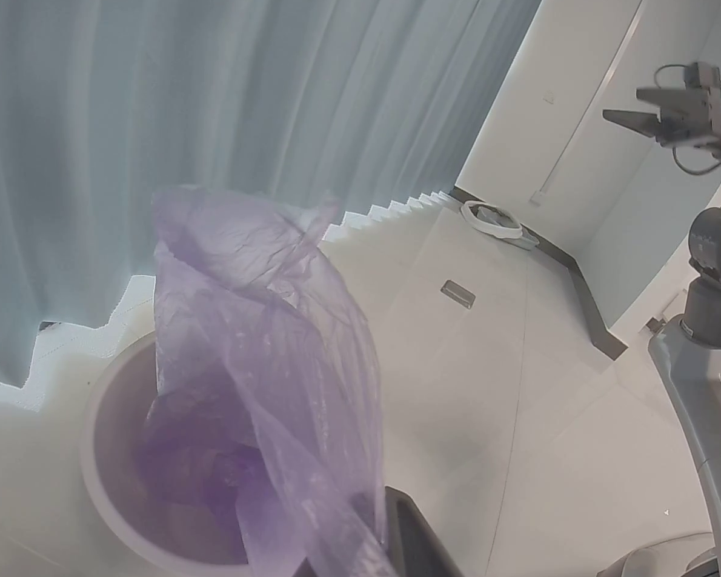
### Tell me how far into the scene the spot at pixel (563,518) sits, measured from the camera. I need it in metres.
The depth is 0.450 metres.

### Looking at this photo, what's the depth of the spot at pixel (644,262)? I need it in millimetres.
It's about 1109 millimetres away.

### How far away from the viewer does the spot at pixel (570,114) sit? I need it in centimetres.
Estimated at 170.6 centimetres.

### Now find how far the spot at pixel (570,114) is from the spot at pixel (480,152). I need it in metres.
Roughly 0.669 metres.

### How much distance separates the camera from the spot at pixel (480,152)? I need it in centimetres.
It's 202.2 centimetres away.

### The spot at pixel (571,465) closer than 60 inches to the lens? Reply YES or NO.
YES.

